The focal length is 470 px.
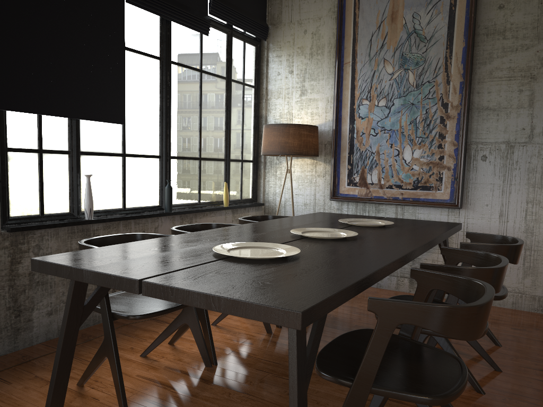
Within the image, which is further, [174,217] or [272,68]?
[272,68]

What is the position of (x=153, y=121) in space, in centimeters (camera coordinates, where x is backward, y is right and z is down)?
(-499, -125, -103)

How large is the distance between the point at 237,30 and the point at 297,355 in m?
5.22

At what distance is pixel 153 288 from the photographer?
206 cm

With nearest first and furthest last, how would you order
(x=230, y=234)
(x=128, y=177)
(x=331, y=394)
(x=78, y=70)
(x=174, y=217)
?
(x=331, y=394)
(x=230, y=234)
(x=78, y=70)
(x=128, y=177)
(x=174, y=217)

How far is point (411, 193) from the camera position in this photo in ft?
18.8

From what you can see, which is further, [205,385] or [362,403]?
[205,385]

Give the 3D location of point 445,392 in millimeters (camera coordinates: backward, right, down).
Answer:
(-2032, 751, 752)

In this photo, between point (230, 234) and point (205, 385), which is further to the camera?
point (230, 234)

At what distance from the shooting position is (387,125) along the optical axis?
582 centimetres

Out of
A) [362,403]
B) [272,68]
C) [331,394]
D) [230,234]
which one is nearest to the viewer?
[362,403]

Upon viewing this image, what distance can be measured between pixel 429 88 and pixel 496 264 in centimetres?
311

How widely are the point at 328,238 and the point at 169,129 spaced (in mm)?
2531

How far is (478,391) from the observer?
3260mm

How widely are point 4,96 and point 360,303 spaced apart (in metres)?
4.01

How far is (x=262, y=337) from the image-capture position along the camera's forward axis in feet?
13.8

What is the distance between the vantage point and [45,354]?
12.2 feet

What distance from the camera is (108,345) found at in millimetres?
2887

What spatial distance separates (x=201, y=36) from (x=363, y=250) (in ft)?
12.2

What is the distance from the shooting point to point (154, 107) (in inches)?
196

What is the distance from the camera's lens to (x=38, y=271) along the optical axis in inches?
97.2

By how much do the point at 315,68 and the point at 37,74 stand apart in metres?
3.65

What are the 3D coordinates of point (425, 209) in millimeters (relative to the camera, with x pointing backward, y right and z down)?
(-5726, 1877, -117)
